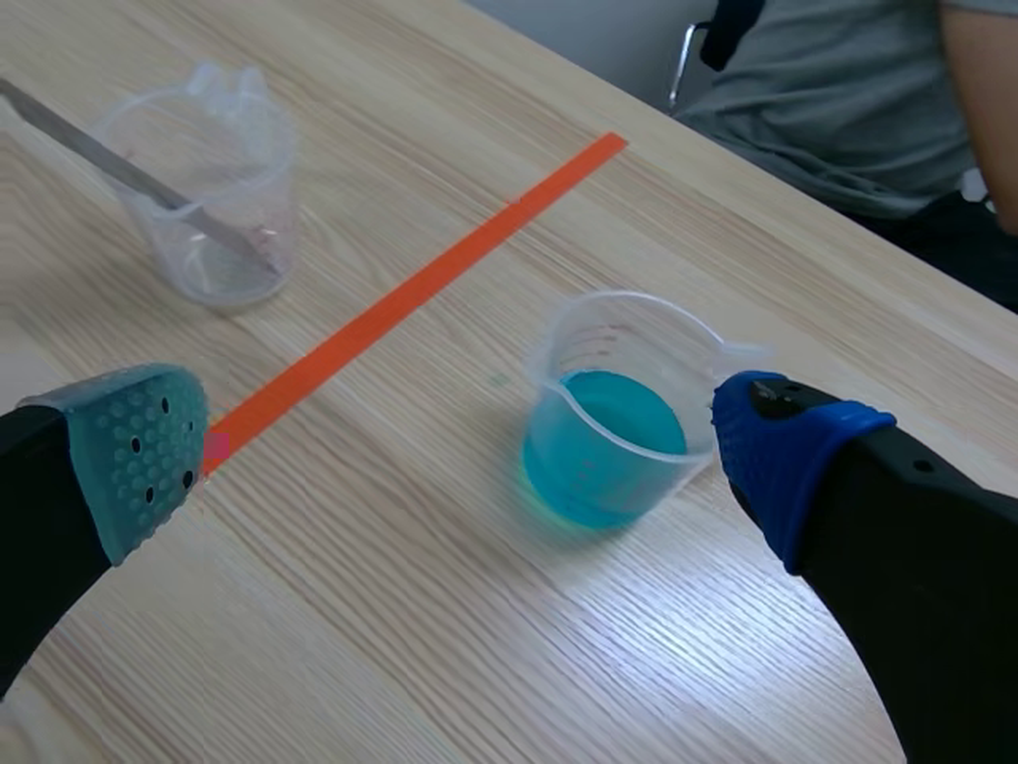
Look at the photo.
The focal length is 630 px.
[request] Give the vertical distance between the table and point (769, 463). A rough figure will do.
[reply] 21 cm
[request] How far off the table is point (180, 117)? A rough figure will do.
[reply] 7 cm
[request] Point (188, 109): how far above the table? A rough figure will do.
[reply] 8 cm
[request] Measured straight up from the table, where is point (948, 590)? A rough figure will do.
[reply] 23 cm
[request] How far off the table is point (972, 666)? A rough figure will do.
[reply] 23 cm
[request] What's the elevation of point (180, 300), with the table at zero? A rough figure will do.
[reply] 0 cm
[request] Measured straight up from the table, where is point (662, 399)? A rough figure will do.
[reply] 4 cm
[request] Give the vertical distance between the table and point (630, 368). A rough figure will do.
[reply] 4 cm
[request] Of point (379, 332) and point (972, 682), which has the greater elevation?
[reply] point (972, 682)
